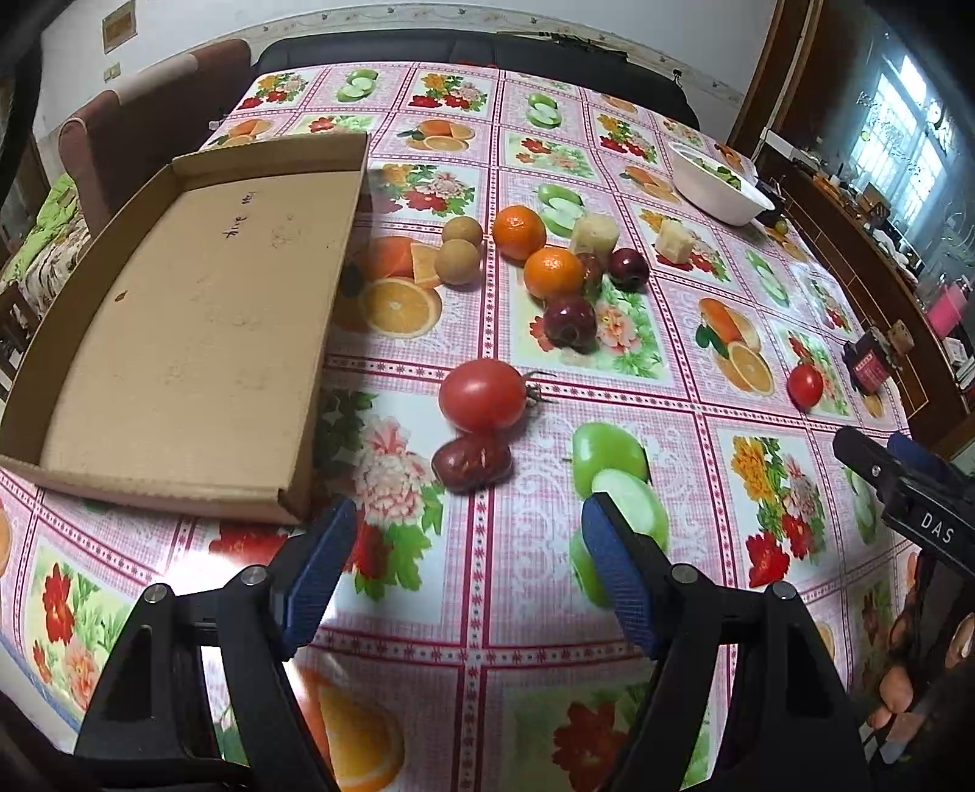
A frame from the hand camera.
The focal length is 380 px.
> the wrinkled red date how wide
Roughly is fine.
3 cm
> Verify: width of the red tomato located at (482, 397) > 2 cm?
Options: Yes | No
Yes
